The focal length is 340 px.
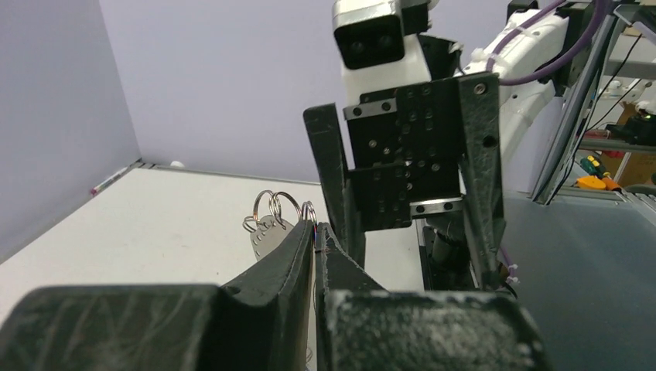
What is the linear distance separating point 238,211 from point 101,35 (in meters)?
0.519

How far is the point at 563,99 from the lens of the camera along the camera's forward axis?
0.686 m

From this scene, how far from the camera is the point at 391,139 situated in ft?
0.745

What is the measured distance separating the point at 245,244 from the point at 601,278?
0.625 m

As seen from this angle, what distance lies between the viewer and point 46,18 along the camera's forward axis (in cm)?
62.7

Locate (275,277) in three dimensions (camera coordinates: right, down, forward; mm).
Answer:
(-12, 22, 83)

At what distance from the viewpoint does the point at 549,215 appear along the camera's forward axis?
0.729 meters

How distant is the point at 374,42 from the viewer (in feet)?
0.650

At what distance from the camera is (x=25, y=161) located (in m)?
0.623

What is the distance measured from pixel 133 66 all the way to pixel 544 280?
0.982 metres

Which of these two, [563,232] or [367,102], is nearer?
[367,102]

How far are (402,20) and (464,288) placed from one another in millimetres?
459

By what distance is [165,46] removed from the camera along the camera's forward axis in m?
0.769

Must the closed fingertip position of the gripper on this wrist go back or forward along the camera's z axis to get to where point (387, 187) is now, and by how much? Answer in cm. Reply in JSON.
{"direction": "forward", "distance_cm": 8.1}

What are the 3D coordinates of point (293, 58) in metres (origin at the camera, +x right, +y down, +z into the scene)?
(-0.072, -0.291, 0.739)

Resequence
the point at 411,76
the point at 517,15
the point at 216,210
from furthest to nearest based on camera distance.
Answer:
1. the point at 216,210
2. the point at 517,15
3. the point at 411,76

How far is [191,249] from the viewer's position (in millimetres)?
601

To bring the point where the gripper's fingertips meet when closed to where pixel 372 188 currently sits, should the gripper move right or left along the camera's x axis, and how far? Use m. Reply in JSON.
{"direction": "right", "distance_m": 0.037}

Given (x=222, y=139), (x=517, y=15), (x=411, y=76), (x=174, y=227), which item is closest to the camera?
(x=411, y=76)

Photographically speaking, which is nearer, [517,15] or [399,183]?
[399,183]

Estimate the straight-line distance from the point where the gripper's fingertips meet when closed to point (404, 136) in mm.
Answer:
105

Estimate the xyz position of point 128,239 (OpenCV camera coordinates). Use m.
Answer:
(-0.369, 0.093, 0.621)

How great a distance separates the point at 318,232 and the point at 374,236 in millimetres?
534

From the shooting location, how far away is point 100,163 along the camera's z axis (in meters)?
0.803

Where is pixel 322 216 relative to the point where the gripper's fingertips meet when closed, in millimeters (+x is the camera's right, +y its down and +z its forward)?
(-1, 40, 555)

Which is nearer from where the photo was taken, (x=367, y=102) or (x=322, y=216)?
(x=367, y=102)

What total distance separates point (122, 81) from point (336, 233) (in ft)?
2.861
